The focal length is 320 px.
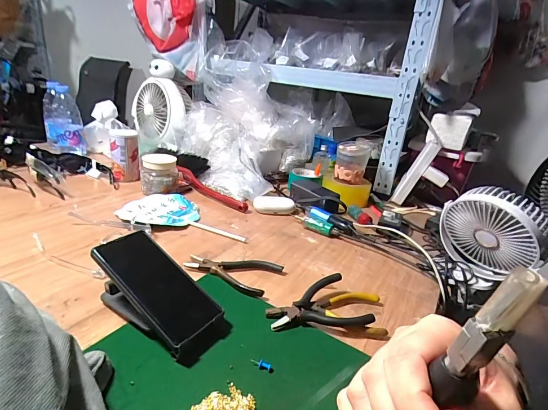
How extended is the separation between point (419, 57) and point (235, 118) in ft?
1.636

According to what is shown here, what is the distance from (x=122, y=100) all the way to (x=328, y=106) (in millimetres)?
1691

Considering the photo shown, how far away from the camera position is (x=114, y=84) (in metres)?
2.095

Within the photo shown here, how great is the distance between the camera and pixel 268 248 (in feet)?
1.876

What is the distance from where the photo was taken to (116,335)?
35.9 cm

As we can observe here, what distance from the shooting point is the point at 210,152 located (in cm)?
86.6

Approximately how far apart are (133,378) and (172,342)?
4.7 centimetres

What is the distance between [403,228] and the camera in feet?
2.351

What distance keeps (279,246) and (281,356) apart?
0.774 ft

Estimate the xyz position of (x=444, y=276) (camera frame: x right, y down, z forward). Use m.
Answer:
(0.285, 0.120, 0.536)

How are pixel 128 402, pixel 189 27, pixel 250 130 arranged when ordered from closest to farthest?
pixel 128 402 < pixel 250 130 < pixel 189 27

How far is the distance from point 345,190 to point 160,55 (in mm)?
725

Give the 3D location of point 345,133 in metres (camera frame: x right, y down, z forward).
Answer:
(0.230, -0.230, 1.026)

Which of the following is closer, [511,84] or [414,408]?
[414,408]

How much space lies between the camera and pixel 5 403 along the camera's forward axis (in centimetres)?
18.1

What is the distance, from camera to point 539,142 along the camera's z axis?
1.056m

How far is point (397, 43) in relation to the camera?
3.184ft

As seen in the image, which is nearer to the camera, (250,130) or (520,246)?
(520,246)

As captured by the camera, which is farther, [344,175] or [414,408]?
[344,175]

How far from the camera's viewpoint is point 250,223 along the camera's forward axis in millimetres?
661

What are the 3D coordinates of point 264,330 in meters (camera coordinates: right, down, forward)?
(-0.011, 0.155, 0.394)

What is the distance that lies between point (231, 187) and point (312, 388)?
0.521 meters

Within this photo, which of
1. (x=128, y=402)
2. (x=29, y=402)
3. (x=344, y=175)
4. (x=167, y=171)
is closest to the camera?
(x=29, y=402)
